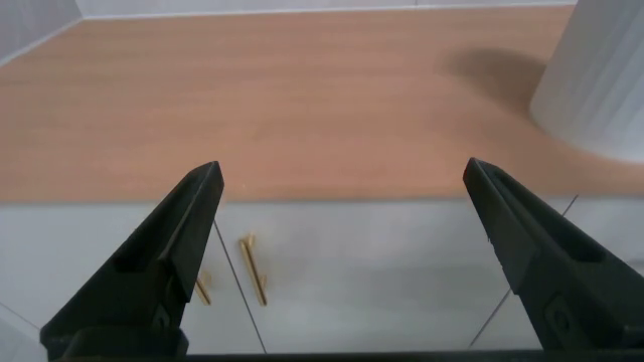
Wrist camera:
the spot at pixel (x=537, y=227) depth (from camera): 0.089 m.
the spot at pixel (x=354, y=88) depth (from camera): 0.449 m.
the spot at pixel (x=486, y=312) depth (from camera): 0.526 m.
the spot at pixel (x=243, y=240) depth (from camera): 0.365 m.
the spot at pixel (x=576, y=71) depth (from camera): 0.310 m.
the spot at pixel (x=56, y=253) depth (from camera): 0.396 m.
